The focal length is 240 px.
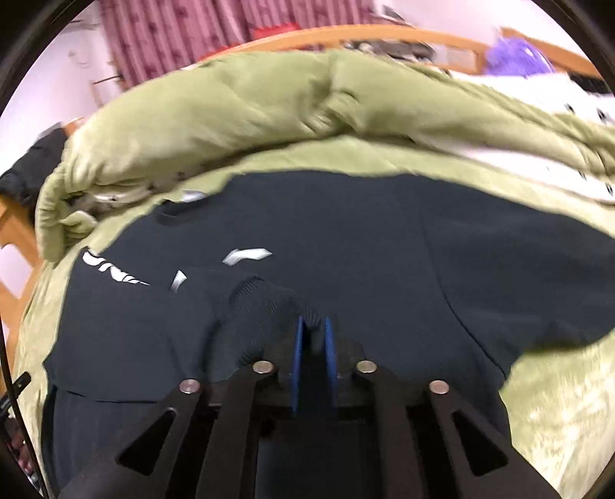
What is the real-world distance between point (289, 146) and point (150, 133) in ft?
0.870

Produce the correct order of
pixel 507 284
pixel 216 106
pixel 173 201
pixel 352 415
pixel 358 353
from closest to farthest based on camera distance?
pixel 352 415 → pixel 358 353 → pixel 507 284 → pixel 216 106 → pixel 173 201

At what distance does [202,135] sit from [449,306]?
42.1 cm

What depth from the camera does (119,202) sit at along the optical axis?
39.8cm

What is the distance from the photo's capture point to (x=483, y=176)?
0.265 m

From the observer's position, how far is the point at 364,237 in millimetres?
216

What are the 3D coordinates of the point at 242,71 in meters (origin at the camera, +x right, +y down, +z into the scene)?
(-0.135, -0.367, 0.332)

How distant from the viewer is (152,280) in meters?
0.240

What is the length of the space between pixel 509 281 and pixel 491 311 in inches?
1.55

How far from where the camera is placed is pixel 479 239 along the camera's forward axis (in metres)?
0.181

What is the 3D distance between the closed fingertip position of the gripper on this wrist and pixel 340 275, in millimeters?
75

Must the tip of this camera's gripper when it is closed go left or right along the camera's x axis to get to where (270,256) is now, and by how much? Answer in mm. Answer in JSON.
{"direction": "left", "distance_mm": 41}

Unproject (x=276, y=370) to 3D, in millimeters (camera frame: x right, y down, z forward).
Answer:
(-13, 39, 79)

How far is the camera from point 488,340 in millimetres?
120

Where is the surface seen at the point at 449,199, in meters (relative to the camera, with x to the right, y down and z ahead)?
(0.152, -0.070, 0.225)

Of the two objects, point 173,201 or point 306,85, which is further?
point 173,201

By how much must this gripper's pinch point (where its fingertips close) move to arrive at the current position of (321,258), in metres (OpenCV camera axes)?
(0.007, -0.040, 0.083)

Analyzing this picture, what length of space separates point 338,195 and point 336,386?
227 mm

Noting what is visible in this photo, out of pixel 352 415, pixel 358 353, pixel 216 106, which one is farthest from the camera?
pixel 216 106

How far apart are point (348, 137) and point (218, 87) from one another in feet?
0.864

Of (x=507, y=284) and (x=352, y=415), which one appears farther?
(x=507, y=284)

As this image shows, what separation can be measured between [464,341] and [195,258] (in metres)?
0.273

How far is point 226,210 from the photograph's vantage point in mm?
289

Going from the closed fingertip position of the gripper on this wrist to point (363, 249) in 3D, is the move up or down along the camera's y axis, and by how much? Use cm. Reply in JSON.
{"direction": "up", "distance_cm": 4.8}

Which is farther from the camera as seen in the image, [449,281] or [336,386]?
[449,281]

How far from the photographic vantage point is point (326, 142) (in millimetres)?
379

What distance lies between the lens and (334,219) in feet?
0.787
